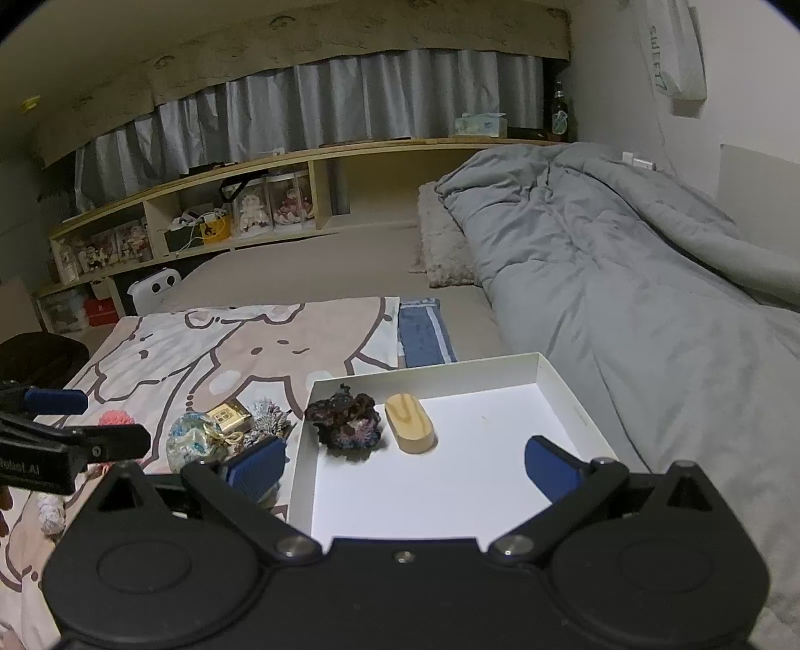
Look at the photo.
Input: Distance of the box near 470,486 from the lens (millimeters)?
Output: 375 mm
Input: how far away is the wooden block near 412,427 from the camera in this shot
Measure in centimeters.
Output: 42.8 cm
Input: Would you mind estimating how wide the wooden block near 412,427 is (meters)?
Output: 0.046 m
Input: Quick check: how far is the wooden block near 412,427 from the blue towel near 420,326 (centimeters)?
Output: 27.2 cm
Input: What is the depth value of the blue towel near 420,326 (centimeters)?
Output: 66.5 cm
